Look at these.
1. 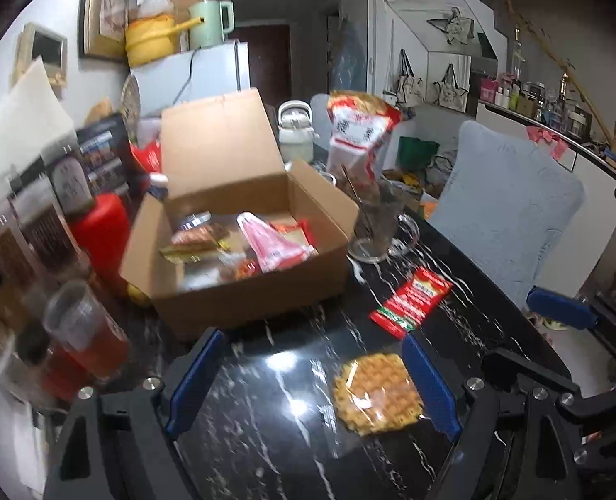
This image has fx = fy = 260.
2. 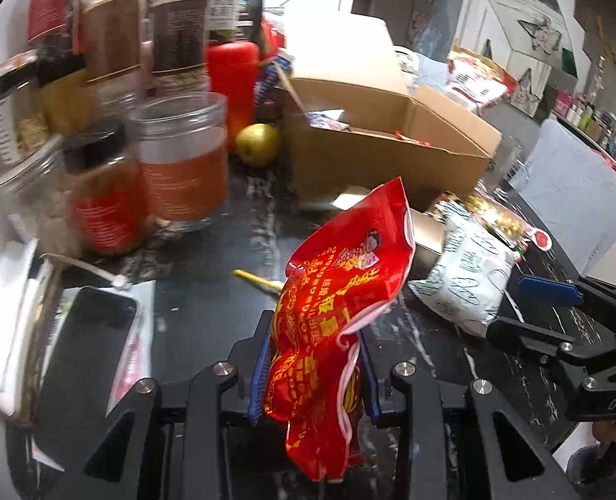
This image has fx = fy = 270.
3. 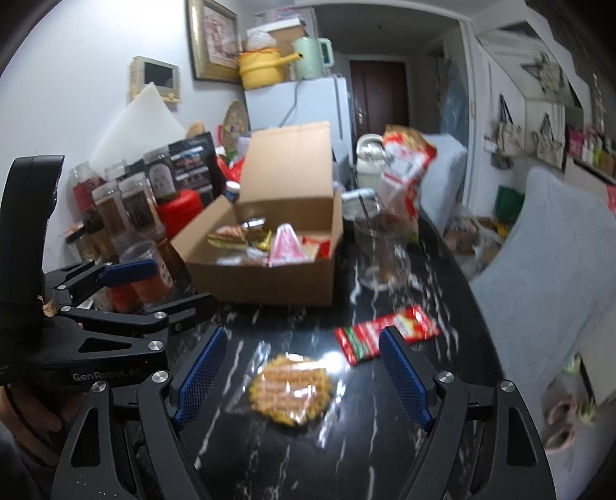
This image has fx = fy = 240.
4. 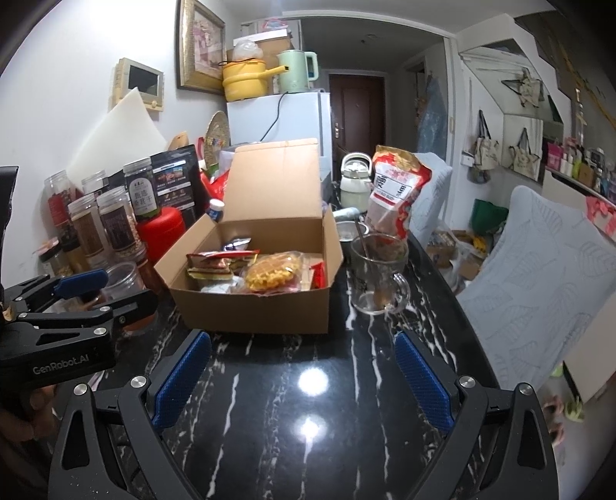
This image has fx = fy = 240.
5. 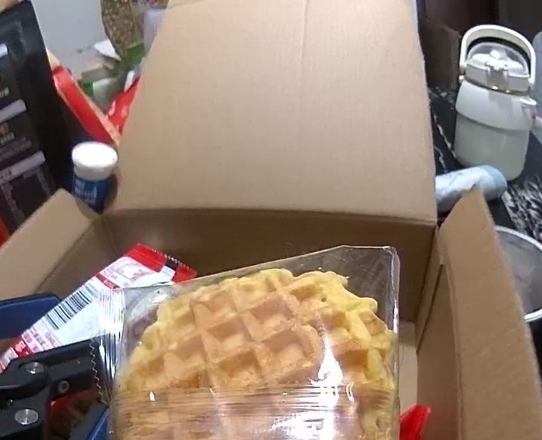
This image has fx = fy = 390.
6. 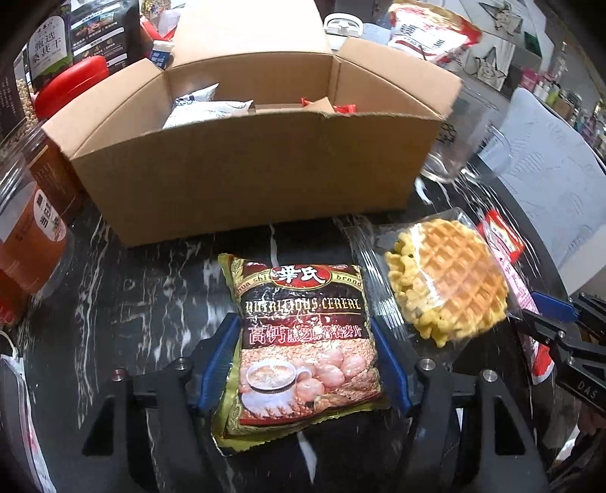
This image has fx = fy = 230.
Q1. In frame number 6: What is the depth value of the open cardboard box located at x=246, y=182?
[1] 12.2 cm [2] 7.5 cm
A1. 1

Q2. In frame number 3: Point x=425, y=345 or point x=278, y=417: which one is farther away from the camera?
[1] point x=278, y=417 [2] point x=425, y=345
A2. 2

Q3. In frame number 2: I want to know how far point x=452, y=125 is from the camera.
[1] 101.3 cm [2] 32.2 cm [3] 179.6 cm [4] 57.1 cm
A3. 2

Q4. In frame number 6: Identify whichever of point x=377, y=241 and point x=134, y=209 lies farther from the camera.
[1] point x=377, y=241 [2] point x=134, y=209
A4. 1

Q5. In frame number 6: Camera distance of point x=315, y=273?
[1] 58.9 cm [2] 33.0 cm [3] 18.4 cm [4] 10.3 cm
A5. 4

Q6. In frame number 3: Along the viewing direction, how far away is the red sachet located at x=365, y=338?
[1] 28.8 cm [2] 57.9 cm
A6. 1

